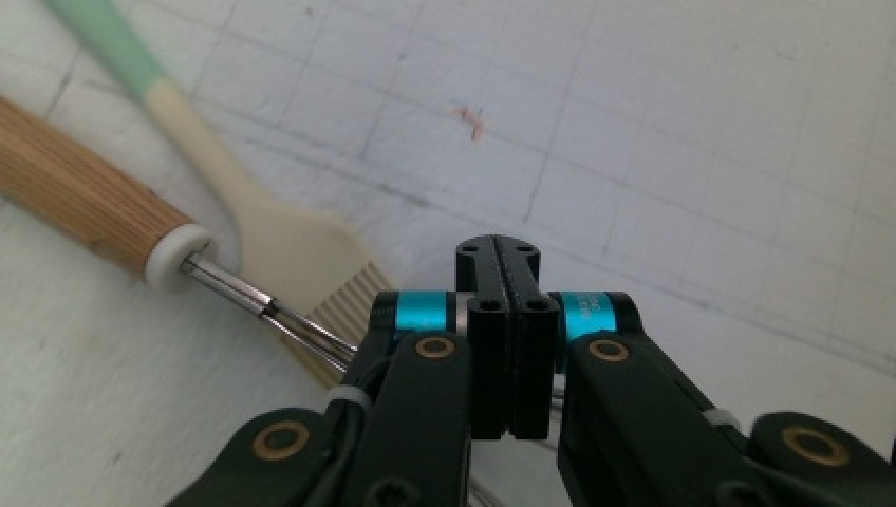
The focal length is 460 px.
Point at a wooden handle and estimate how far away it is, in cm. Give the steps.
Location: (72, 189)
Opposite edges: (55, 222), (97, 156)
Size in pixels = sqrt((97 - 55)^2 + (222 - 156)^2) = 78 px
True size ≈ 1.8 cm
Depth = focal length * true size / size in pixels = 460 * 1.8 / 78 = 10.6 cm
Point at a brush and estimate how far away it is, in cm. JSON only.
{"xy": [307, 258], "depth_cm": 11.8}
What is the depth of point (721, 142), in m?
0.136
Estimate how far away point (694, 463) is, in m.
0.048
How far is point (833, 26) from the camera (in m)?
0.144
